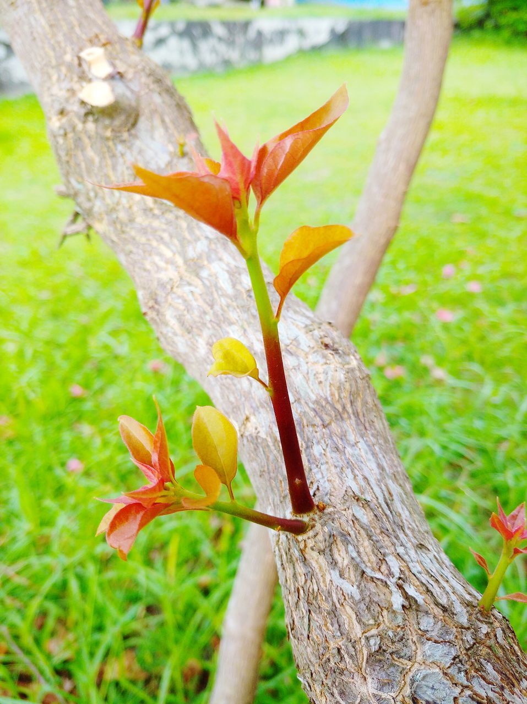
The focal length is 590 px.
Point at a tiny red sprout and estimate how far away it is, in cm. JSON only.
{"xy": [152, 492], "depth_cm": 18.0}
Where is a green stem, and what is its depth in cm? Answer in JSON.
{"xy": [280, 389], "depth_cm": 18.8}
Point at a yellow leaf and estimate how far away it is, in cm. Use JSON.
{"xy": [216, 443], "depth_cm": 20.0}
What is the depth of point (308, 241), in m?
0.17
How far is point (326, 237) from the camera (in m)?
0.17
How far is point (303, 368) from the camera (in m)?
0.28
